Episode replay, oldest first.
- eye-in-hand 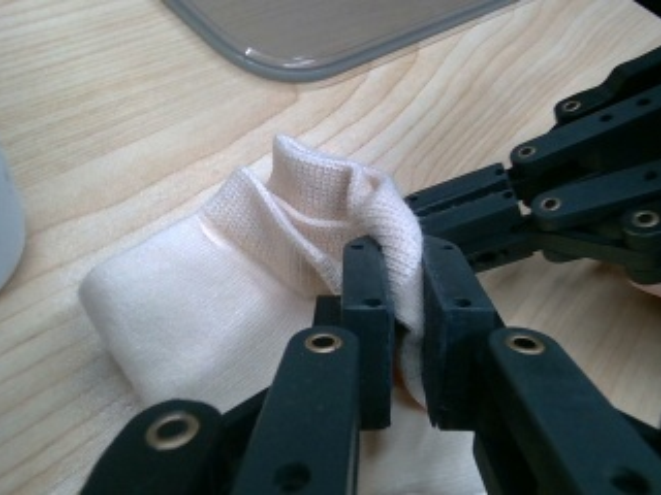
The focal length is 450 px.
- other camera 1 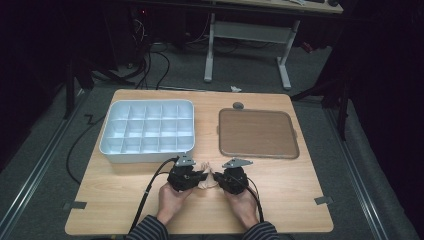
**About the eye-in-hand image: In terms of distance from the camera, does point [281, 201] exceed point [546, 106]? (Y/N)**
N

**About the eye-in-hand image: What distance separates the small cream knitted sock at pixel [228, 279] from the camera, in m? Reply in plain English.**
The small cream knitted sock at pixel [228, 279] appears at a camera distance of 0.102 m.

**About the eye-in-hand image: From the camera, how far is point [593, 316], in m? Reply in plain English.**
Point [593, 316] is at a depth of 0.163 m.

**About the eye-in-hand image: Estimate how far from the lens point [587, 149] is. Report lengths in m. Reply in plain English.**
By my estimate, point [587, 149] is 0.130 m from the camera.

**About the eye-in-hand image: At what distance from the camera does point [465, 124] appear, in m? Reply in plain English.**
From where the picture was taken, point [465, 124] is about 0.208 m away.

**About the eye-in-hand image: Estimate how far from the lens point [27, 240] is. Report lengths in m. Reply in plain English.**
From the lens, point [27, 240] is about 0.130 m away.

